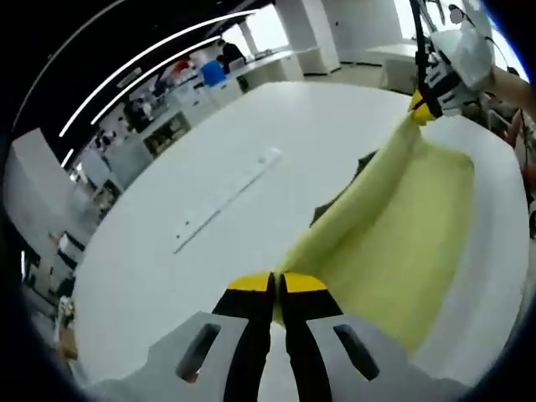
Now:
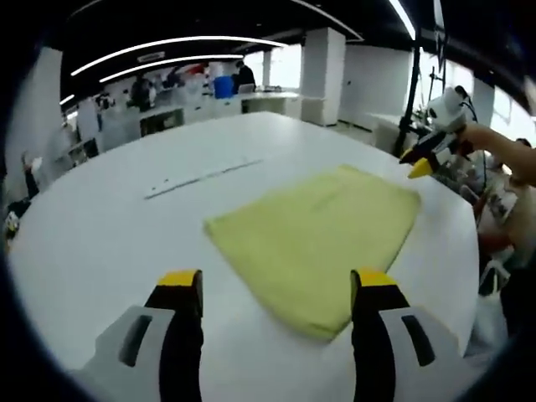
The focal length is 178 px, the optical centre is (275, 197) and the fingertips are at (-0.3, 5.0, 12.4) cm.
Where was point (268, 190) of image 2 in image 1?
[302, 204]
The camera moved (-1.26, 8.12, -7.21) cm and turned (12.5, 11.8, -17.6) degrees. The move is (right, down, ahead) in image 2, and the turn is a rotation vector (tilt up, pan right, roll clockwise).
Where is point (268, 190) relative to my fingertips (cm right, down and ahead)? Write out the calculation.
In image 1: (302, 204)
Lens distortion: small
With the camera's turn undone = (302, 204) rotated by (-12.5, -11.8, 17.6) degrees = (256, 246)
Shift in y = 246 - 190 = 56 px
Pixels from centre = 246 - 197 = 49 px
Depth = (focal length * move down - pixels from centre * move ahead) / shift = (178 * 8.12 - 49 * (-7.21)) / 56 = (1445.36 - (-353.29)) / 56 = 1798.65 / 56 = 32.1 cm
Right of the camera = (x - centre x) * depth / focal length = (268 - 275) * 32.1 / 178 = -1.3 cm
Down from the camera = (y - centre y) * depth / focal length = (190 - 197) * 32.1 / 178 = -1.3 cm
Offset = (right, down, depth) - fingertips = (-1.3, -1.3, 32.1) - (-0.3, 5.0, 12.4) = (-1.0, -6.3, 19.7) cm
Would closing now pinch that exact spot? no
